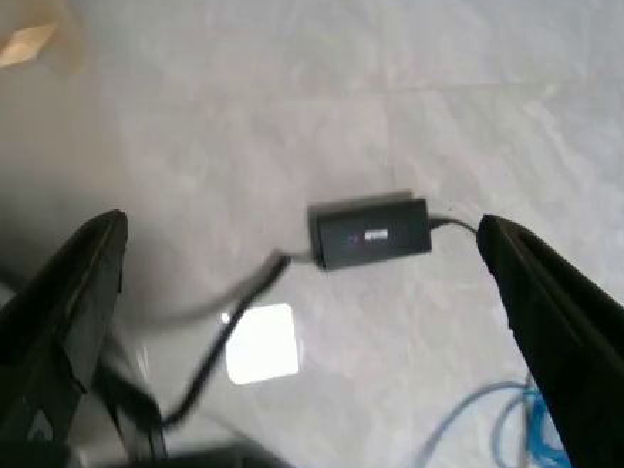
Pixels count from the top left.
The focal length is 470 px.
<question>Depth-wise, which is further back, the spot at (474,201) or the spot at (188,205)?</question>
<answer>The spot at (474,201)</answer>
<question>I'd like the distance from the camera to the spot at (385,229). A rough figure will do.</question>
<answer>~31 inches</answer>
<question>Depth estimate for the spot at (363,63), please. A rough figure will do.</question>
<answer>~32 inches</answer>
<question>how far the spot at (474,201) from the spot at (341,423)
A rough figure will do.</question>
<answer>~18 inches</answer>
